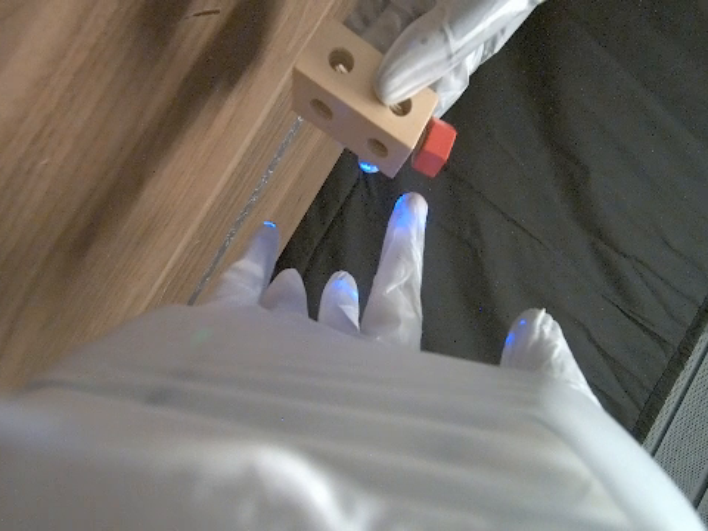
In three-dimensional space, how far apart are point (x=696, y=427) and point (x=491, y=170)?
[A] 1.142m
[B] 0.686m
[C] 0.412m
[A]
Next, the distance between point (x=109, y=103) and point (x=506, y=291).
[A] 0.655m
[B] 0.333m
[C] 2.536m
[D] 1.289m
[A]
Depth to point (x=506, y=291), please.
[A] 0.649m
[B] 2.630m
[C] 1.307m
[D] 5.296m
[A]
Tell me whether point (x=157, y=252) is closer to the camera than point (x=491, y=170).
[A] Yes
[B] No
[A]
